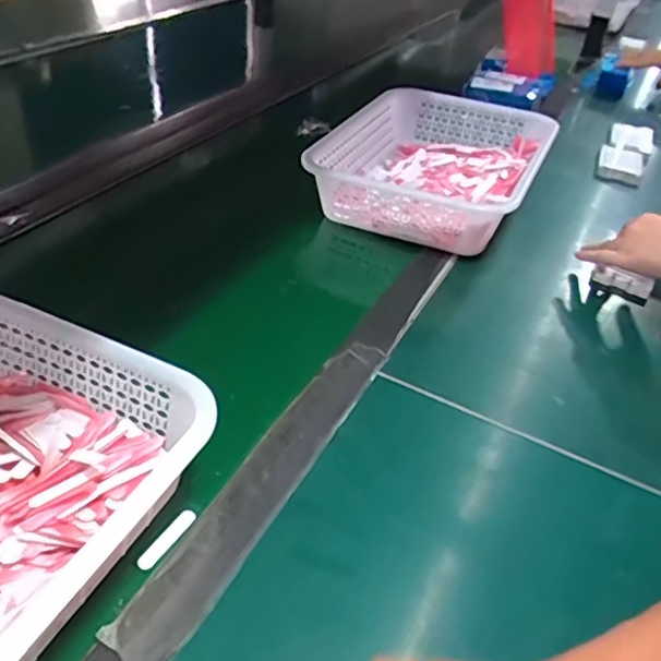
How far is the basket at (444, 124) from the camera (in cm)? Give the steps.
Endpoints: (303, 151), (518, 207)
Physical span ≈ 31.1 cm
Apparent span = sqrt((518 - 303)^2 + (207 - 151)^2) = 222 px
Focal length ≈ 630 px
Depth = focal length * physical span / apparent span = 630 * 31.1 / 222 = 88.3 cm
